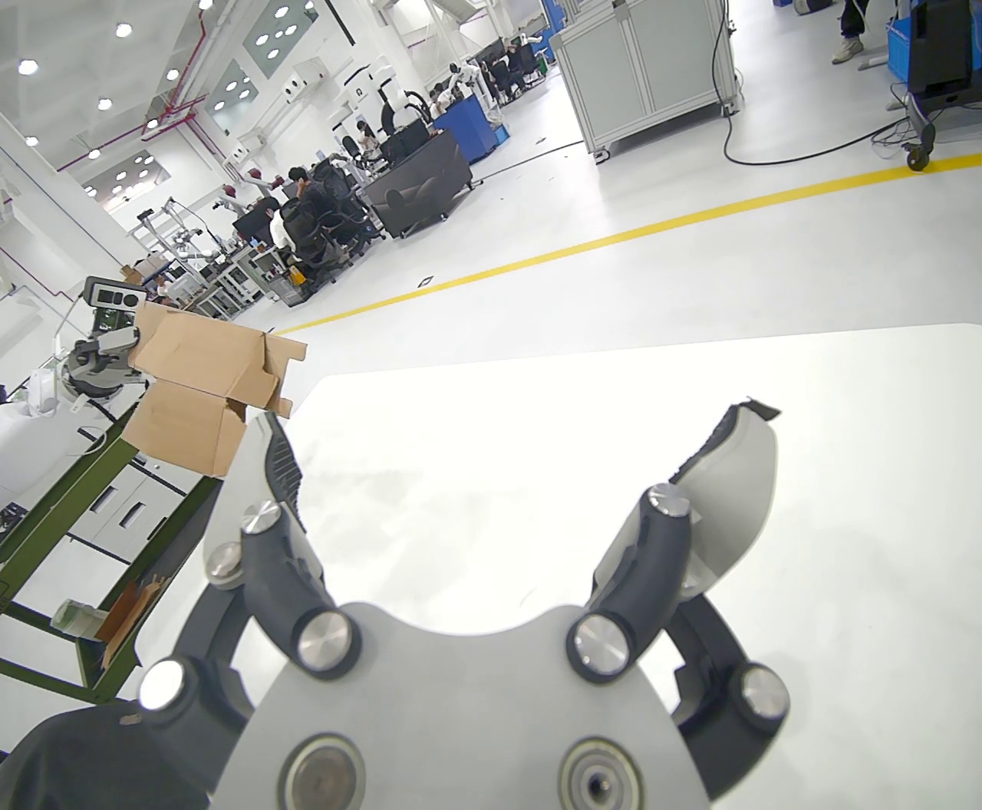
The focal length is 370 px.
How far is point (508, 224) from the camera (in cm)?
277.6
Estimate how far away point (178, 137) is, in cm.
585.9
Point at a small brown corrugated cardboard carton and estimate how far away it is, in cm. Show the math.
Location: (209, 367)
Edges: (186, 468), (223, 322)
Size in pixels = √((223 - 186)² + (468 - 322)²) = 151 px
Real size ≈ 15.2 cm
Depth = focal length · real size / size in pixels = 370 · 15.2 / 151 = 37.2 cm
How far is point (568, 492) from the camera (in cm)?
35.9
